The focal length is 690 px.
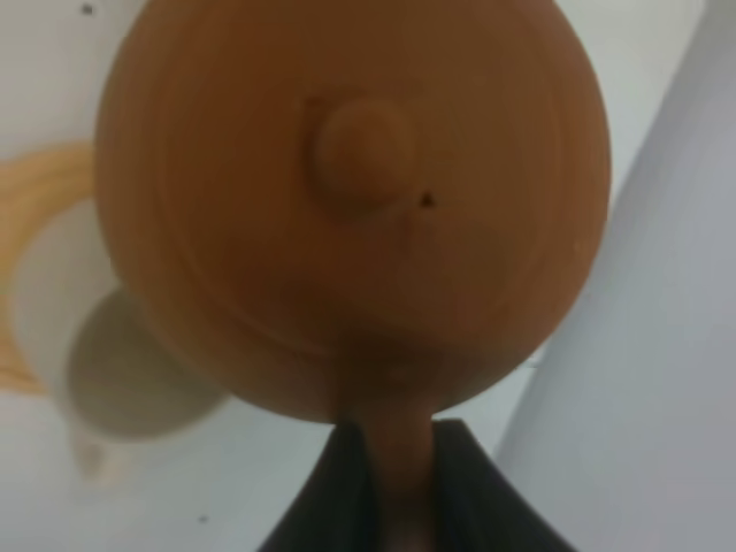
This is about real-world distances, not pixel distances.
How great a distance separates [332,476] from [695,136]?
1.158 ft

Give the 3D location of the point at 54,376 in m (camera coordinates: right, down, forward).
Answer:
(-0.068, 0.021, 0.154)

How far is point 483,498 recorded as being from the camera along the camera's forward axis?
8.9 centimetres

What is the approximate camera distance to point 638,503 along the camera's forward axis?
0.412 meters

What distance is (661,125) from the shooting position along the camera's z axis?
383 mm

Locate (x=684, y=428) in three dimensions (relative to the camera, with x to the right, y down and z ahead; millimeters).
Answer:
(181, 84, 396)

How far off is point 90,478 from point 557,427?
0.303m

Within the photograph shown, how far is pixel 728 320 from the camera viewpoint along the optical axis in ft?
1.246

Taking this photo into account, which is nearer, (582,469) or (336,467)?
(336,467)

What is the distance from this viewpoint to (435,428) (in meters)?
0.110

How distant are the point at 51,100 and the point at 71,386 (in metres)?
0.069

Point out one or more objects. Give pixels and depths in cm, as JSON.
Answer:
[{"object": "teacup", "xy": [127, 369], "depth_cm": 18.4}]

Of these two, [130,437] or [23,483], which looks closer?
[130,437]

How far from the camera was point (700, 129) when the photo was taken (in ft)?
1.236

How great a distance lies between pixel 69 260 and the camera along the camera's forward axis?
0.164 m

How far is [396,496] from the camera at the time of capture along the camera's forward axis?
0.328 ft

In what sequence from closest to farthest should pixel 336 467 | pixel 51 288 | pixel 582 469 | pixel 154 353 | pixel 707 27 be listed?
pixel 336 467, pixel 51 288, pixel 154 353, pixel 707 27, pixel 582 469

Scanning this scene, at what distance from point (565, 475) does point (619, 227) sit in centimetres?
15.8
